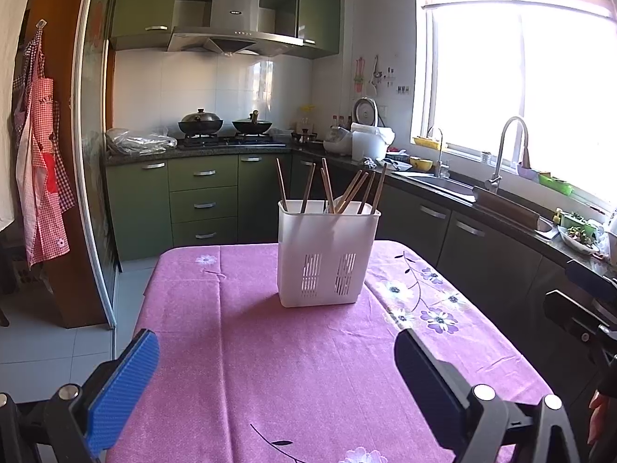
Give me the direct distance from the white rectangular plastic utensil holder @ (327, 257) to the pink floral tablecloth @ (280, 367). 169 millimeters.
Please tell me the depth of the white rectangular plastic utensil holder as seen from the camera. 411 millimeters.
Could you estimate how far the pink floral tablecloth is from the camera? 338 millimeters.
